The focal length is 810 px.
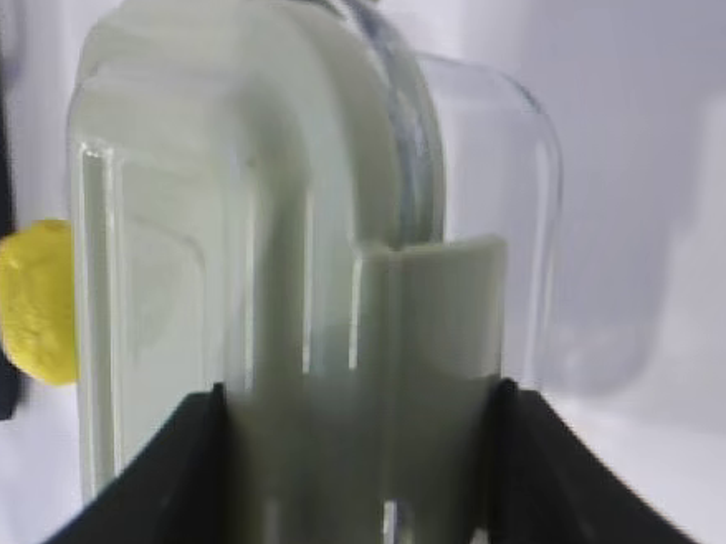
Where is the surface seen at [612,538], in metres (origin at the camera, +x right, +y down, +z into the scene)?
(0.024, 0.026, 0.078)

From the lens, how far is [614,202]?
0.635 feet

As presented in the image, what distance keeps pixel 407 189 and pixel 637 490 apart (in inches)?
5.42

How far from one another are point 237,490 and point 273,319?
24 millimetres

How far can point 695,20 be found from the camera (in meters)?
0.17

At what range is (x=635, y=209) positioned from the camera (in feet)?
0.62

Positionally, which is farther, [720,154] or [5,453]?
[5,453]

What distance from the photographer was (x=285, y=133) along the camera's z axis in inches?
4.02

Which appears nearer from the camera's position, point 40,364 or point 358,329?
point 358,329

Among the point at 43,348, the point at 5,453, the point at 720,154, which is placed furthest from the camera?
the point at 5,453

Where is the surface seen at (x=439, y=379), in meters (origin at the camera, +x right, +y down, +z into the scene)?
(0.010, 0.013, 0.102)

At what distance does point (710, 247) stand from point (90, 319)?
13.1cm

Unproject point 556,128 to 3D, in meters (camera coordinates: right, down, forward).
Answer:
(0.048, -0.035, 0.200)

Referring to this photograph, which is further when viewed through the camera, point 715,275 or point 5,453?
point 5,453

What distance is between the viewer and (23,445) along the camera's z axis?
1.487ft

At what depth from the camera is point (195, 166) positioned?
0.380ft

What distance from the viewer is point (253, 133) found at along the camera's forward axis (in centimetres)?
10.3

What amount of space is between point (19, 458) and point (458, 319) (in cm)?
42.7

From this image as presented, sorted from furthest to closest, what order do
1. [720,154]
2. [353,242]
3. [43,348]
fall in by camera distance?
1. [43,348]
2. [720,154]
3. [353,242]

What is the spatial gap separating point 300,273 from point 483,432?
33 mm

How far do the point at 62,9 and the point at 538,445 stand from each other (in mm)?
327

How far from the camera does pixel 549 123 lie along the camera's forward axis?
0.658ft

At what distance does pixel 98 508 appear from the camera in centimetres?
8.5
